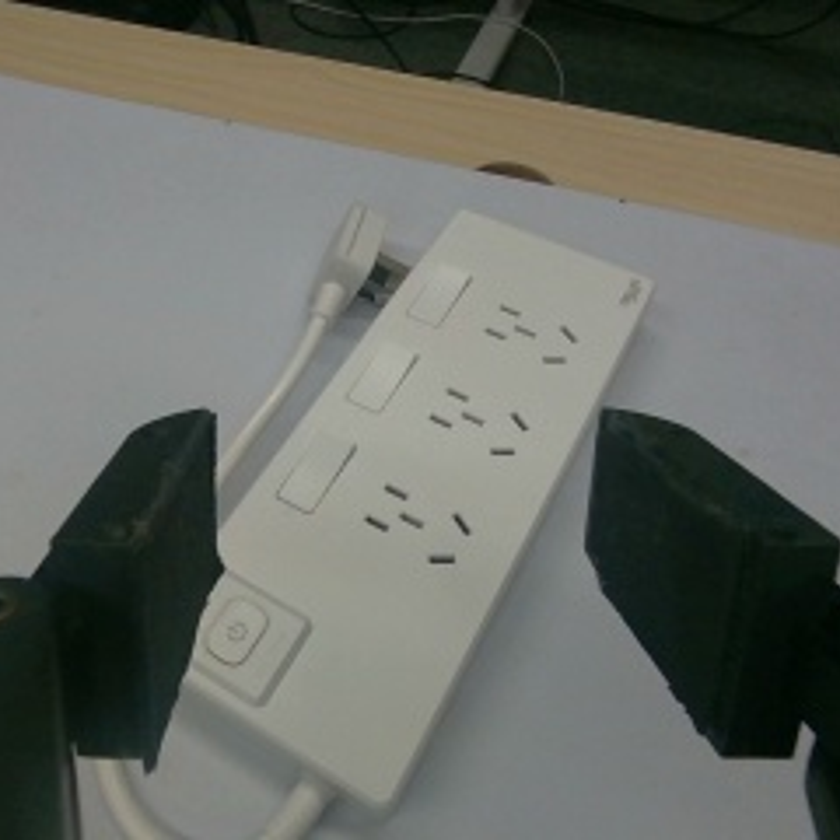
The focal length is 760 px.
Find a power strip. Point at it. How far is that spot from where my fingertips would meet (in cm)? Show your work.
Where the fingertips would meet: at (394, 463), depth: about 11.2 cm
Power strip: at (470, 435), depth: about 25.6 cm
Forward = object depth - fingertip depth = 25.6 - 11.2 = 14.4 cm
Right of the fingertips: about 3.7 cm
Down from the fingertips: about -0.1 cm
Straight-line distance = sqrt(forward^2 + right^2 + down^2) = sqrt(14.4^2 + 3.7^2 + (-0.1)^2) = 14.9 cm
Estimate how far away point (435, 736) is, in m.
0.229
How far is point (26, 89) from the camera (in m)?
0.417
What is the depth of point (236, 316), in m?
0.322
